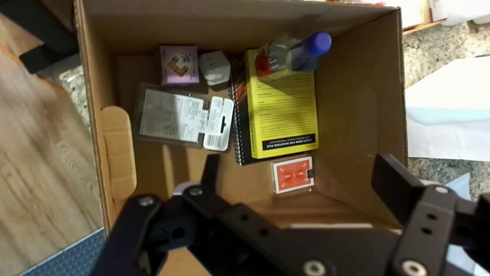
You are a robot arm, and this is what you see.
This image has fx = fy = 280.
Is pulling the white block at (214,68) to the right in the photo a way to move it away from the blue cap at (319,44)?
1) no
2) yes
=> 1
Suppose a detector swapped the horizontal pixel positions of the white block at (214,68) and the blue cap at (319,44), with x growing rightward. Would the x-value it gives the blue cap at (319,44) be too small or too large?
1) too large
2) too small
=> 2
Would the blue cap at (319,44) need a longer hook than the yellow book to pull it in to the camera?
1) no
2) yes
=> 1
